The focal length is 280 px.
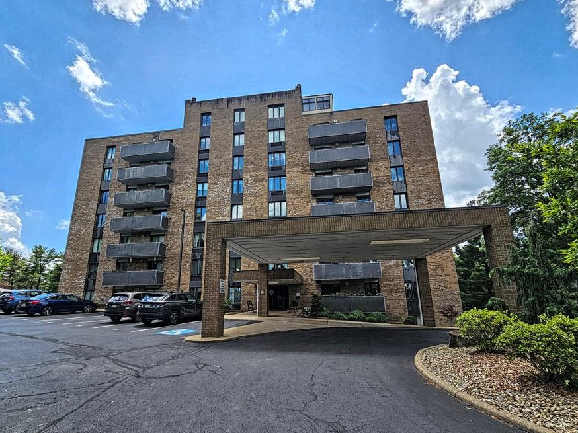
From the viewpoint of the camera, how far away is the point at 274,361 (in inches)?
276

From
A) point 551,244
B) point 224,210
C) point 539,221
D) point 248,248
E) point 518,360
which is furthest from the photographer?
point 224,210

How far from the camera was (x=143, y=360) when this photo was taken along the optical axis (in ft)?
22.3

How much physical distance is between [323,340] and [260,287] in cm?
1095

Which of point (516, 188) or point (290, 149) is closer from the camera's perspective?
point (516, 188)

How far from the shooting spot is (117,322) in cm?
1514

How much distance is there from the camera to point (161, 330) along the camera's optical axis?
12297mm

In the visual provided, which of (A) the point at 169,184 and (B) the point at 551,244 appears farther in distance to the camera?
(A) the point at 169,184

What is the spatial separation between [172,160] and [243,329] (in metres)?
23.7

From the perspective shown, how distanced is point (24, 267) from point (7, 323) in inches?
1721

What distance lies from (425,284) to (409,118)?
1739 cm

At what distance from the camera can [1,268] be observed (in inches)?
1660

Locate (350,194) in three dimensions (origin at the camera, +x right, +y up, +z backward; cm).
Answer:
(569, 201, -2604)

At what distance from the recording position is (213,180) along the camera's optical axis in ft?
94.2

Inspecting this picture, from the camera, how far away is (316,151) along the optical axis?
1046 inches

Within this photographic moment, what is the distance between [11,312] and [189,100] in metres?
25.7

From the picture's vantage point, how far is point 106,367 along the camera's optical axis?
20.2 feet

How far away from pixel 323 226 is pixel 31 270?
54881 mm

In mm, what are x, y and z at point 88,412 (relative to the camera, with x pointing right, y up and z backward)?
(-2830, -2774, -3766)

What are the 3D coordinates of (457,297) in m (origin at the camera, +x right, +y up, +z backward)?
(12.91, -6.27, -21.49)

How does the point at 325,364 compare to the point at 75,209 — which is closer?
the point at 325,364

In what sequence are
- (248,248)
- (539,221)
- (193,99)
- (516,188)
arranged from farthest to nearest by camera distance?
(193,99), (516,188), (539,221), (248,248)

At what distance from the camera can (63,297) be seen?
19816 mm
